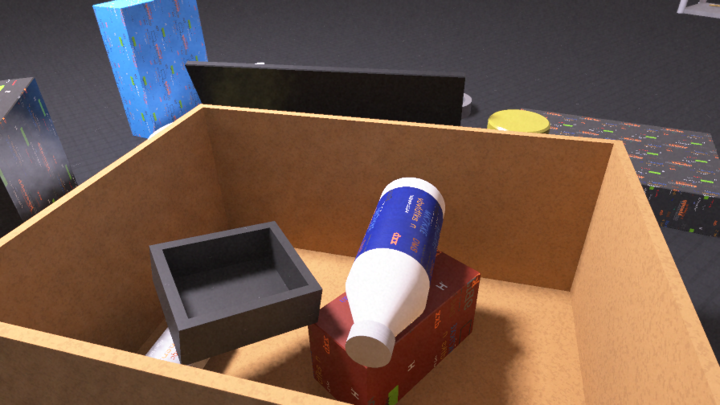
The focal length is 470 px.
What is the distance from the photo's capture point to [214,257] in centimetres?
37.9

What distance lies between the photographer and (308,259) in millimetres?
535

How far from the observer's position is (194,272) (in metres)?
0.38

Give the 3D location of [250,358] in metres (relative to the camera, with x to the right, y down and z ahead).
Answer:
(-0.098, 0.139, 0.422)

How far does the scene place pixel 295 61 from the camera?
1196mm

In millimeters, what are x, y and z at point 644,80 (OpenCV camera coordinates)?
(613, -262, 1018)

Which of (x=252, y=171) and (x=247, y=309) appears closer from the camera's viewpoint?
(x=247, y=309)

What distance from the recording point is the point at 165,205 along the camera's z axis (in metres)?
0.45

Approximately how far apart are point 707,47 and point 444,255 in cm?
122.4

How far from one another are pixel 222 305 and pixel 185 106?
1.979 feet

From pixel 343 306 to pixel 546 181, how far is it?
0.703 feet

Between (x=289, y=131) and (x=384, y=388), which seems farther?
(x=289, y=131)

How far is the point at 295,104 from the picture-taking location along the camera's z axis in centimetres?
55.4

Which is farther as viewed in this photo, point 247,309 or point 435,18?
point 435,18

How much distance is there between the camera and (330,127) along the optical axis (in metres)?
0.46

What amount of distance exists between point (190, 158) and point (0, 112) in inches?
6.15

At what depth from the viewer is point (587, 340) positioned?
1.293 ft

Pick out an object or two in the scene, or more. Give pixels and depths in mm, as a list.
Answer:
- box (153, 58): 772 mm
- tray (230, 283): 375 mm
- bottle (393, 268): 320 mm
